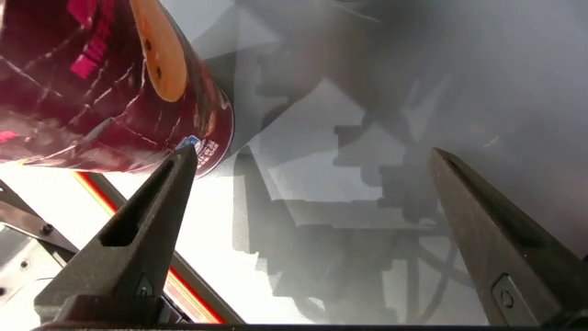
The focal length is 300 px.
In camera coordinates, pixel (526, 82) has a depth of 19.6 cm.
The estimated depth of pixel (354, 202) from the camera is 18.0 cm.
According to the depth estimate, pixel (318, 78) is 19.5 cm from the camera.
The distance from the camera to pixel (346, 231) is 17.7 cm.
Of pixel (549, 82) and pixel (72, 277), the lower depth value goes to pixel (72, 277).
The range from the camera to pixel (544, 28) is 20.2 cm.
